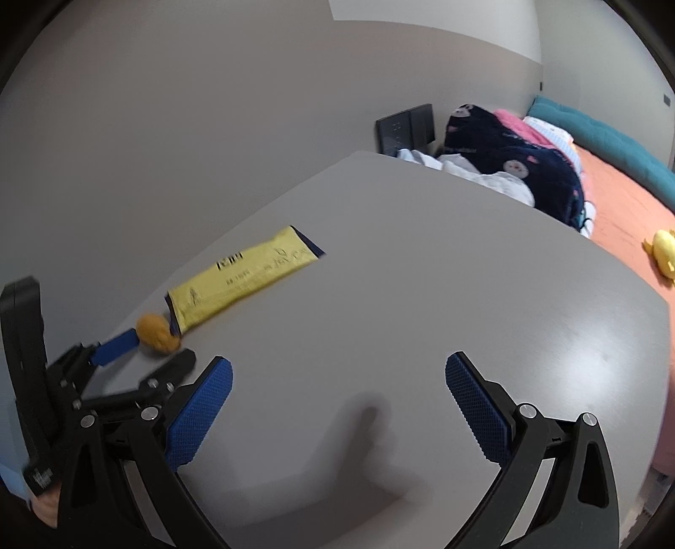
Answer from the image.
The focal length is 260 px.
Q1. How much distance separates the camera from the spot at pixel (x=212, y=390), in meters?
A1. 0.089 meters

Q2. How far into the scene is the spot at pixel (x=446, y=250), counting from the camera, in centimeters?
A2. 20.8 centimeters

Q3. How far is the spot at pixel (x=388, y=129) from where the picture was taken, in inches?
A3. 14.9 inches

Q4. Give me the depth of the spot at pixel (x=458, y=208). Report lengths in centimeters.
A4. 24.1 centimeters

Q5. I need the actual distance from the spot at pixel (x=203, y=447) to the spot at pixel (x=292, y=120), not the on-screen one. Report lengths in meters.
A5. 0.348 meters

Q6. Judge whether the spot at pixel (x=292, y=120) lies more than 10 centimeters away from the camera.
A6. yes

